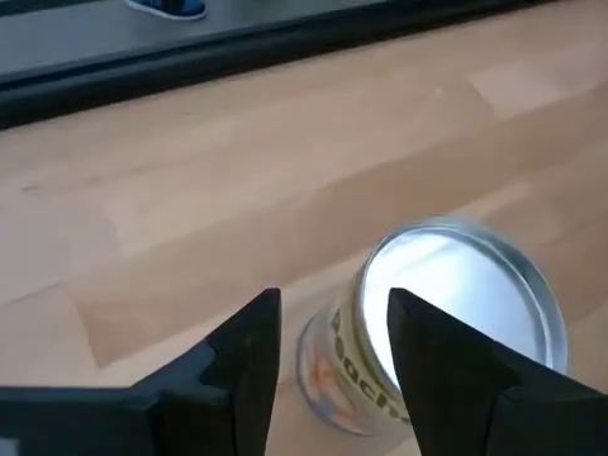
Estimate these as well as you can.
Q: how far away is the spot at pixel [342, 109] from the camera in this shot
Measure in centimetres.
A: Approx. 28.3 cm
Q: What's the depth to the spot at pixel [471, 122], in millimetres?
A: Approx. 306 mm
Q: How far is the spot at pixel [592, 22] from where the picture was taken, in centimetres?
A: Approx. 40.5 cm
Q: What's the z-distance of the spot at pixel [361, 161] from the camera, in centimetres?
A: Approx. 26.7 cm
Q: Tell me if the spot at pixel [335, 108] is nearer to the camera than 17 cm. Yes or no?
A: No
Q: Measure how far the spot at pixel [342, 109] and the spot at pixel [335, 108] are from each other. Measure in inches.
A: Approx. 0.2 in
